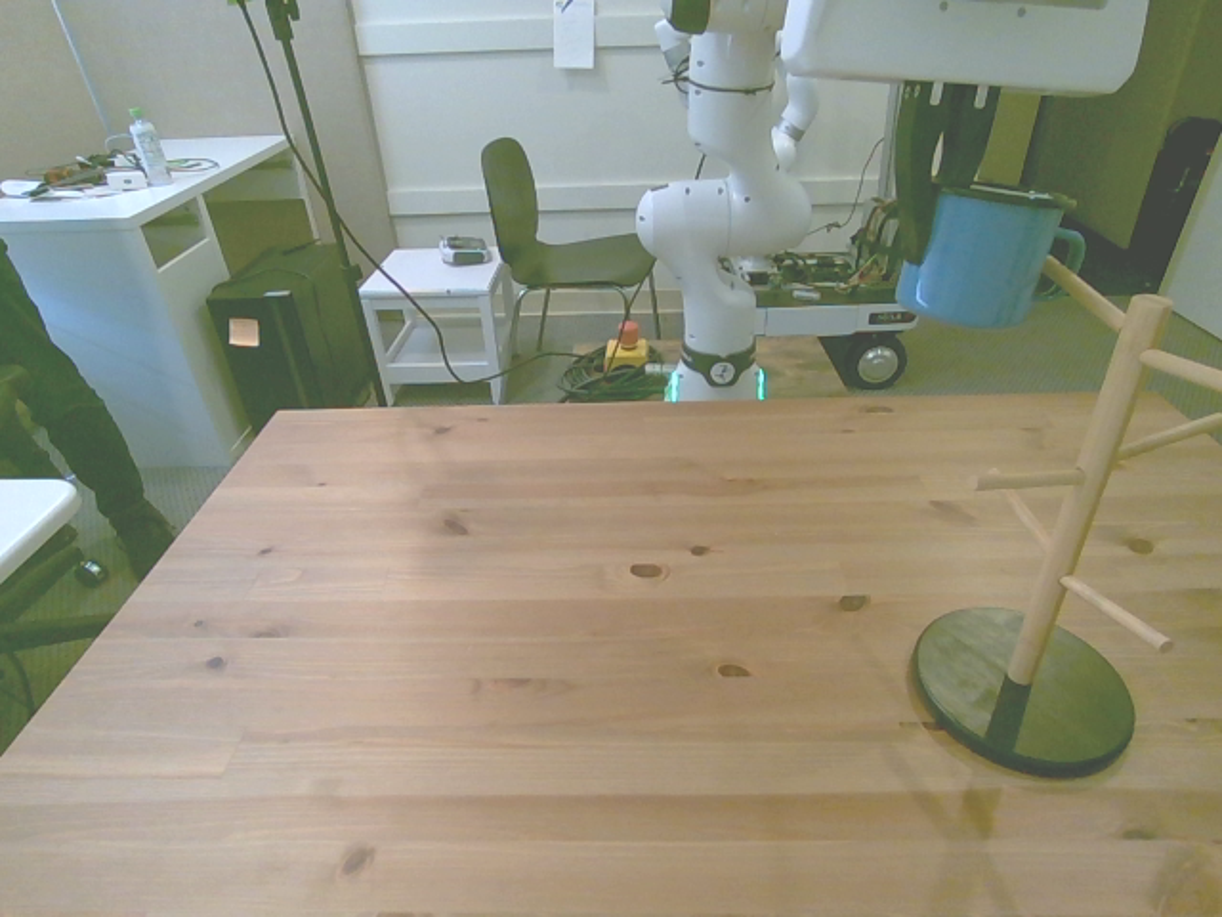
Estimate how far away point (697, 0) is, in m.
0.78
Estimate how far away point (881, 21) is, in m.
0.40
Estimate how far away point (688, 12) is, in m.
0.80
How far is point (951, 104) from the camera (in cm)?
42.4
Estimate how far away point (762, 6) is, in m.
0.79
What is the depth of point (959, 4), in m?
0.40
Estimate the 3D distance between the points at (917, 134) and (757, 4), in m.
0.47
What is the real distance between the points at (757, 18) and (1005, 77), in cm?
47.7
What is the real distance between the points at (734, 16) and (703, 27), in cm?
3.6
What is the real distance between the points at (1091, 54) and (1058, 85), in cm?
2.1
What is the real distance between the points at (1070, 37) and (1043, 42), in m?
0.01
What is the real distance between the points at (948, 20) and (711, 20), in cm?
47.7
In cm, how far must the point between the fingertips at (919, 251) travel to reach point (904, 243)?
1.1
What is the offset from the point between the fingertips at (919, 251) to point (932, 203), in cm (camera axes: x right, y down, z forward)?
-0.1, -2.3, -2.2
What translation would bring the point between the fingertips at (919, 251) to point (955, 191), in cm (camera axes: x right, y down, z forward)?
1.2, -2.9, -2.3
